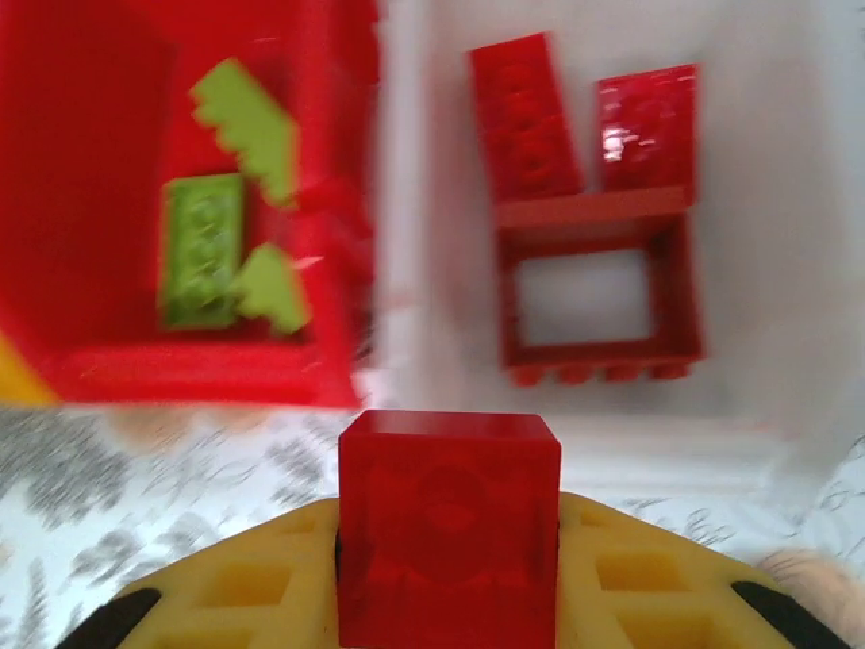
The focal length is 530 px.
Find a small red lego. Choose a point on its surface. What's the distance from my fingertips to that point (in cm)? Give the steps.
Where the fingertips would meet: pixel (443, 525), depth ≈ 9.3 cm
Small red lego: pixel (449, 503), depth ≈ 7.5 cm
Forward = object depth - fingertip depth = 7.5 - 9.3 = -1.8 cm
Right of the fingertips ≈ 0.1 cm
Down from the fingertips ≈ -1.0 cm
Straight-line distance = √(forward² + right² + down²) = √((-1.8)² + 0.1² + (-1.0)²) = 2.1 cm
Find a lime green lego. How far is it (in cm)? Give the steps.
Pixel: (253, 129)
Edges: (232, 152), (281, 110)
Size in pixels = √((281 - 232)² + (152 - 110)²) = 65 px
Actual size ≈ 2.5 cm
Depth = focal length × actual size / size in pixels = 530 × 2.5 / 65 = 20.4 cm
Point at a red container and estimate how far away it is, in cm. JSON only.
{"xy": [97, 73], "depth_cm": 20.6}
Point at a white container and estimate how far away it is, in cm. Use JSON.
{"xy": [767, 415], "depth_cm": 18.9}
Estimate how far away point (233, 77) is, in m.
0.205
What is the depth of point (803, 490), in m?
0.183
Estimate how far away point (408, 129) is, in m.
0.142
